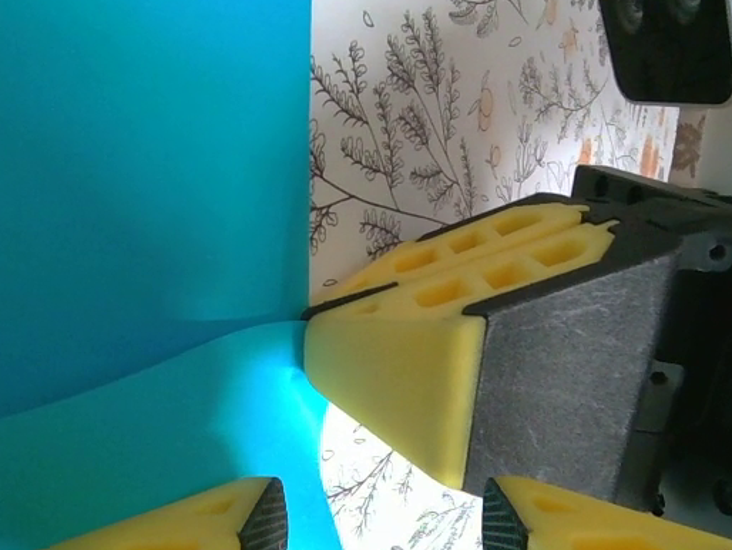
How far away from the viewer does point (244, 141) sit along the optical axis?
0.337ft

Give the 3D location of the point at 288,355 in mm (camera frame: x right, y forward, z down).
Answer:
(-16, 116, 17)

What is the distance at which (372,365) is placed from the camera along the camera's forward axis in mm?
104

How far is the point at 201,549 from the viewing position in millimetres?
68

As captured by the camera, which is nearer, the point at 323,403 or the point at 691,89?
the point at 691,89

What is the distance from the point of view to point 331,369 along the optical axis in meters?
0.112

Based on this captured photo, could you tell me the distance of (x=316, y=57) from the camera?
0.116m

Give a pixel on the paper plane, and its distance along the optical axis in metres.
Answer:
(100, 170), 0.082 metres

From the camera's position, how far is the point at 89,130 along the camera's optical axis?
7.9 cm

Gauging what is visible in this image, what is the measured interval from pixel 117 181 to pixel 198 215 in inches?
0.62

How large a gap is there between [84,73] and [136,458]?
60mm

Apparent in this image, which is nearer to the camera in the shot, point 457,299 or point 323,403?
point 457,299

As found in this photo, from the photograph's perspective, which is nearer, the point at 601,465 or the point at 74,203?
the point at 74,203

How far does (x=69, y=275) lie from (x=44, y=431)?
0.023 meters

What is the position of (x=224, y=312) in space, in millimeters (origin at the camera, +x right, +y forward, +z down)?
(-26, 104, 7)

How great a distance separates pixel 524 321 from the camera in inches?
3.59

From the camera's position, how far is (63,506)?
0.082 metres
